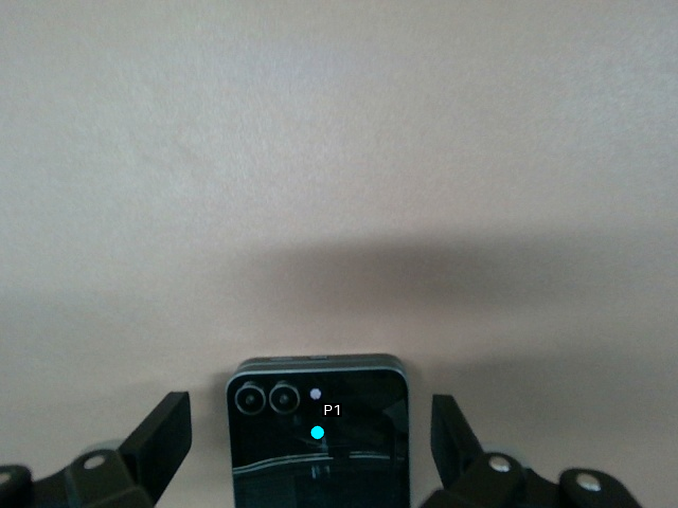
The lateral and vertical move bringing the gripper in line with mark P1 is 0.1 cm right and 0.9 cm down.
